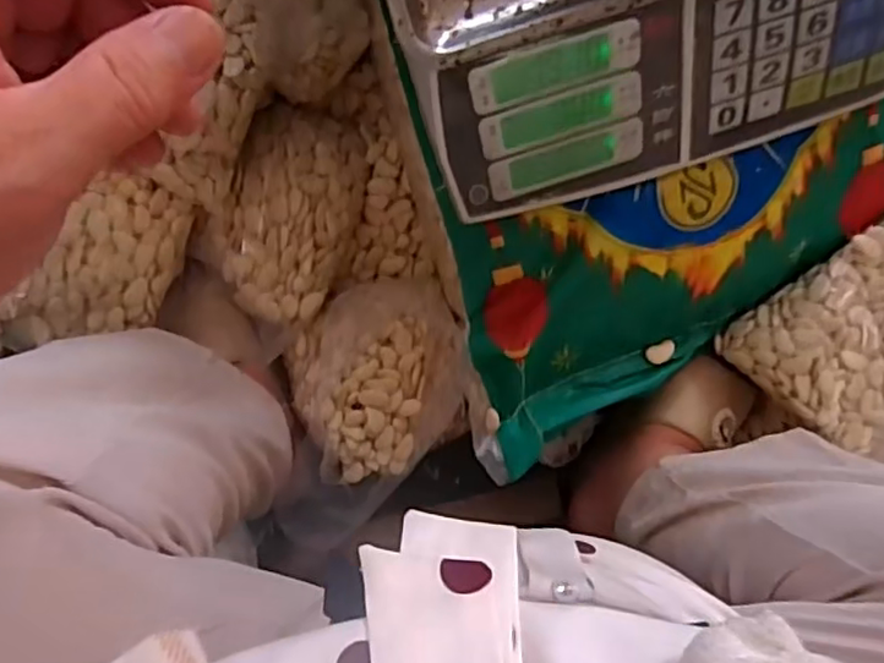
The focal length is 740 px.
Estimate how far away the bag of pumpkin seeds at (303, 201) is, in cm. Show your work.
Edges: (321, 112), (265, 320)
Physical size: about 17.1 cm
Size in the image = sqrt((321 - 265)^2 + (320 - 112)^2) = 215 px
Depth = focal length * physical size / size in the image = 740 * 17.1 / 215 = 58.9 cm
